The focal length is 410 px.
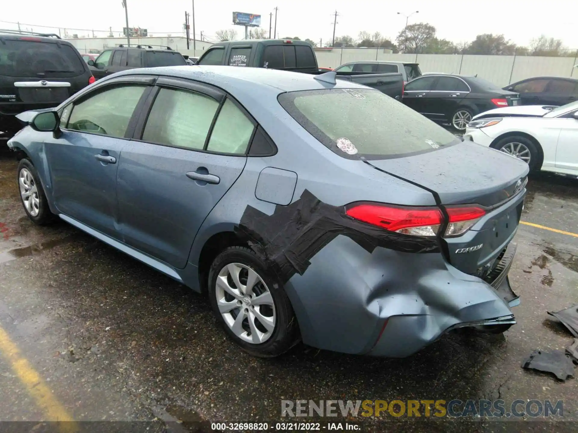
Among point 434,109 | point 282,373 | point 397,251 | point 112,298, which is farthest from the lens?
point 434,109

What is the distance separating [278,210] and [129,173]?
1.35 m

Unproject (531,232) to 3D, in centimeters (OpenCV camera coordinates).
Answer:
(275, 18, 469)

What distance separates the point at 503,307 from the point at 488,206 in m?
0.51

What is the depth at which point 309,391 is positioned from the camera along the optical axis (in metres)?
2.30

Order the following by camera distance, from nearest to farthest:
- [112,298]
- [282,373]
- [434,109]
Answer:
[282,373], [112,298], [434,109]

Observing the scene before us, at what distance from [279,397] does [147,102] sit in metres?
2.18

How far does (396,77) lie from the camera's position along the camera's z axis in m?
9.48

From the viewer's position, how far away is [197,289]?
2.74 m

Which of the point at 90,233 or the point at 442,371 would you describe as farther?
the point at 90,233

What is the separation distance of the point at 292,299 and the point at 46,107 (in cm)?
644

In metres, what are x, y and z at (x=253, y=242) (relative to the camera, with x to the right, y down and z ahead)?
(-0.19, 0.14, 2.25)

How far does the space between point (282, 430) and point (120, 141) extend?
2.27m

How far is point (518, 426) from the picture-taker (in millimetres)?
2107

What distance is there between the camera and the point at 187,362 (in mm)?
2475

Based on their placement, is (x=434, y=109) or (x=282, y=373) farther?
(x=434, y=109)

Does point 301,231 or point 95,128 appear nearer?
point 301,231

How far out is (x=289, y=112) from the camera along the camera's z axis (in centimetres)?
234

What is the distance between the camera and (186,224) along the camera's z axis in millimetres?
2602

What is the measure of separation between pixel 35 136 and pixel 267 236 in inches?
121

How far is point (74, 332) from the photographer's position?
2707 mm

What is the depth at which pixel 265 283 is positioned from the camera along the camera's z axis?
228cm

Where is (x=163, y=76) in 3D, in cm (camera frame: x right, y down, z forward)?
(-90, -101, 296)
